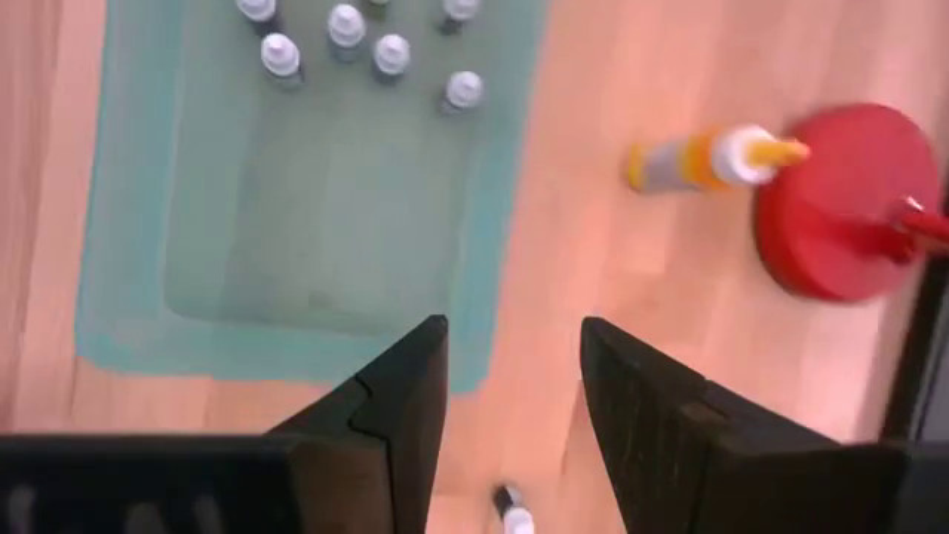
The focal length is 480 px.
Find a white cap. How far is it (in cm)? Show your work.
Location: (278, 49)
Opposite edges: (267, 68), (293, 42)
Size in the image = √((293 - 267)² + (68 - 42)²) = 37 px
Real size ≈ 1.8 cm
Distance = focal length · real size / size in the image = 480 · 1.8 / 37 = 23.4 cm
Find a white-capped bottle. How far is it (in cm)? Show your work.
Location: (463, 95)
Opposite edges: (461, 71), (461, 111)
Size in the image = 111 - 71 = 40 px
Real size ≈ 2.1 cm
Distance = focal length · real size / size in the image = 480 · 2.1 / 40 = 25.2 cm
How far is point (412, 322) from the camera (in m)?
0.307
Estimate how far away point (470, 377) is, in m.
0.320
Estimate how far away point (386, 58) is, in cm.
25.0
